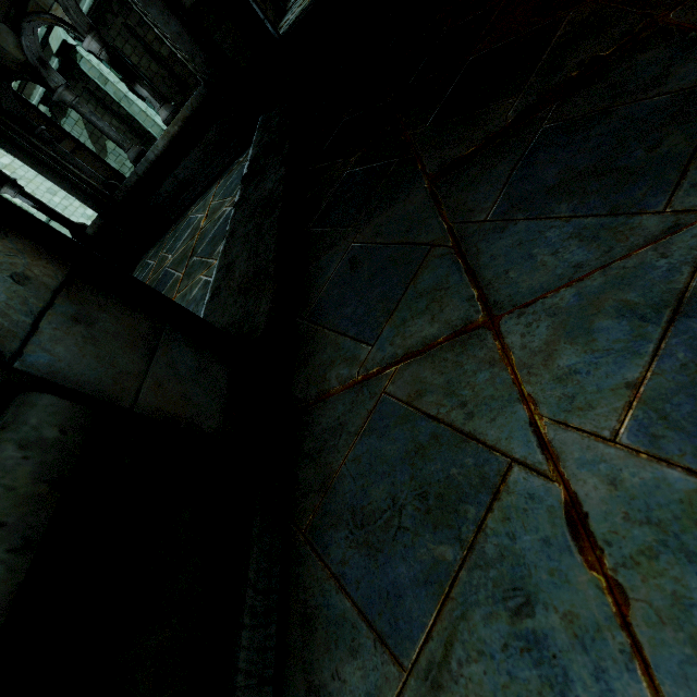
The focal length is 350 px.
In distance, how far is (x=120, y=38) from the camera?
43.0 ft

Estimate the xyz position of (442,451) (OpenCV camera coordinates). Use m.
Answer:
(0.28, 0.30, 1.03)

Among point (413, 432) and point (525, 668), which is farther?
point (413, 432)

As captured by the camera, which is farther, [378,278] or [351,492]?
[378,278]

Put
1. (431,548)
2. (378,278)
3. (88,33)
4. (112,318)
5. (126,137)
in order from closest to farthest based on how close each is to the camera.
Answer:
1. (431,548)
2. (112,318)
3. (378,278)
4. (88,33)
5. (126,137)

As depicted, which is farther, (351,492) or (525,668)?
(351,492)

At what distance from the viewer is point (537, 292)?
1.12 m

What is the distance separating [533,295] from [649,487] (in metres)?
0.61

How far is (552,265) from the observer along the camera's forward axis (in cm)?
113

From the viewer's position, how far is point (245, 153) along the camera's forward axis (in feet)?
18.4

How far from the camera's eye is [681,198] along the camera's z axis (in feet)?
3.22

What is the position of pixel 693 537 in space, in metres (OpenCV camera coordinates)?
(0.64, 0.35, 0.65)

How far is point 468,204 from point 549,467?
1.16m

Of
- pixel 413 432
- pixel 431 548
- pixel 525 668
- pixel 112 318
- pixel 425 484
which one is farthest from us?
pixel 112 318

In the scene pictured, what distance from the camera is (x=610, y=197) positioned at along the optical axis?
1121mm

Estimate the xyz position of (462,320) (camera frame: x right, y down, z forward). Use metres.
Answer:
(0.39, -0.09, 1.19)

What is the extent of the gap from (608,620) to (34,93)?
2161 centimetres

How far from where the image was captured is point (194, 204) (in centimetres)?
627

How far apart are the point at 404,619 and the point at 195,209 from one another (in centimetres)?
651

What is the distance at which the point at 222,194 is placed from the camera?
5.14m

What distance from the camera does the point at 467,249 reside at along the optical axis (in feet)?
4.60

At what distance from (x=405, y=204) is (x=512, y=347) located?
1.03 meters

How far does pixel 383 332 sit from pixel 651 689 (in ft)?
3.59
